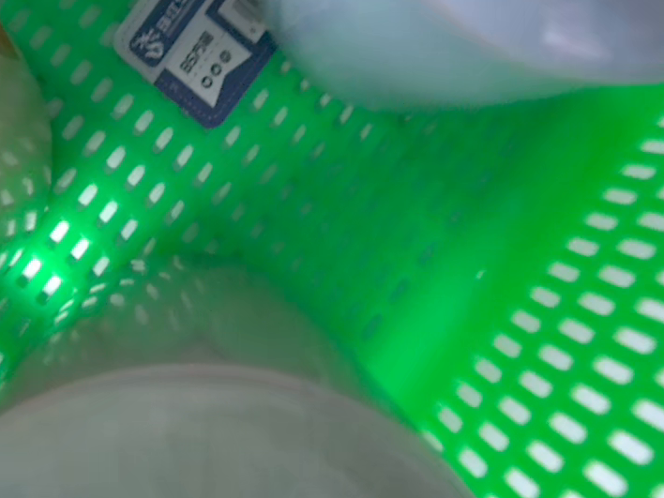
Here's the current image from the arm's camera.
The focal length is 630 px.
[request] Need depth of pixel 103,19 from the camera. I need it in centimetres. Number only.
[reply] 14.9
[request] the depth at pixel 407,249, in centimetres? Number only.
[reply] 18.0
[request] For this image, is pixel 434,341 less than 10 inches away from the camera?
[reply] Yep
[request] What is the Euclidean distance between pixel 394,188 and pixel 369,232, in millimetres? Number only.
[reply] 13
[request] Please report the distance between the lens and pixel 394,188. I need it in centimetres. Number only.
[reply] 17.7
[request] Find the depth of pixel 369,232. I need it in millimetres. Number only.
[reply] 176
